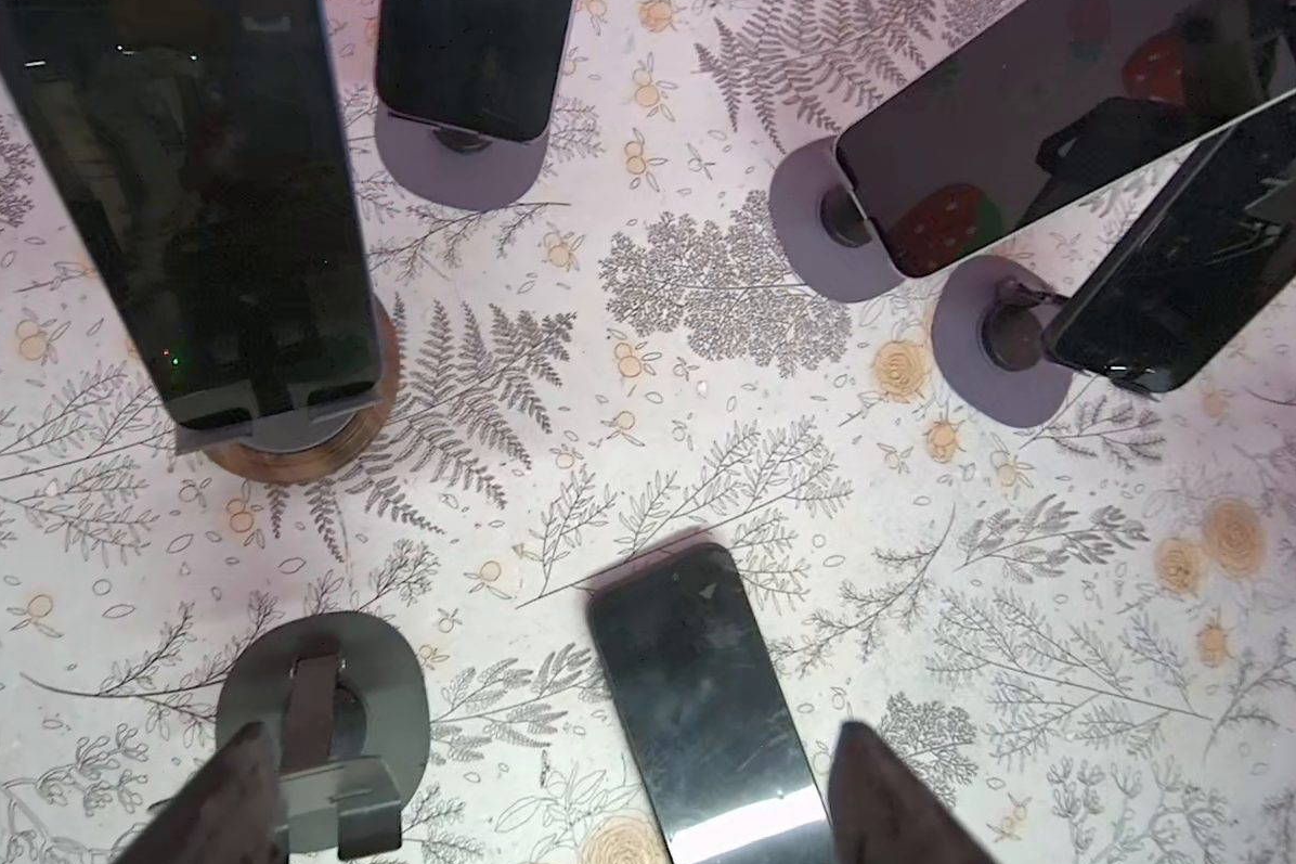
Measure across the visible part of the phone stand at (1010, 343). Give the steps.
Actual span ≈ 8.3 cm
Edges: (935, 306), (1071, 374)
Apparent span = √((1071 - 935)² + (374 - 306)²) = 152 px
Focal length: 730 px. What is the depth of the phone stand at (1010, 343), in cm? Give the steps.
Depth = focal length × actual span / apparent span = 730 × 8.3 / 152 = 39.9 cm
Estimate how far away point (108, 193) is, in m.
0.185
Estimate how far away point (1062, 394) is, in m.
0.386
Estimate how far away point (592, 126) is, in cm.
36.6
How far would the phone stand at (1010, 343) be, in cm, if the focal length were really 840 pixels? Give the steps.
Depth = focal length × actual span / apparent span = 840 × 8.3 / 152 = 45.9 cm
